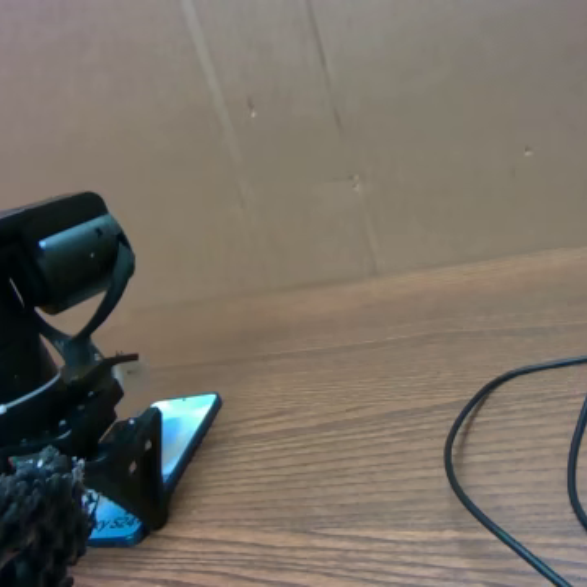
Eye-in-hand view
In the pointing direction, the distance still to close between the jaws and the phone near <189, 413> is 30.6cm.
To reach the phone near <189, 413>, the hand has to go left.
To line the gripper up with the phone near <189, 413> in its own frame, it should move 14.7cm left and 22.0cm down.
